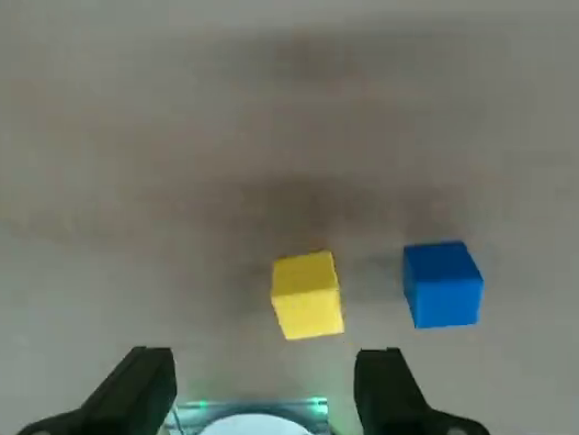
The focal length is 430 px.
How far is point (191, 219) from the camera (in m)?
0.347
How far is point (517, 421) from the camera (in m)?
0.498
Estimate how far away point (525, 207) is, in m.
0.341
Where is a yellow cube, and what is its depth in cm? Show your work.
Location: (305, 293)
Edges: (300, 255), (311, 337)
Size in pixels = √((311 − 300)² + (337 − 255)²) = 83 px
Actual size ≈ 6.8 cm
Depth = focal length × actual size / size in pixels = 430 × 6.8 / 83 = 35.2 cm
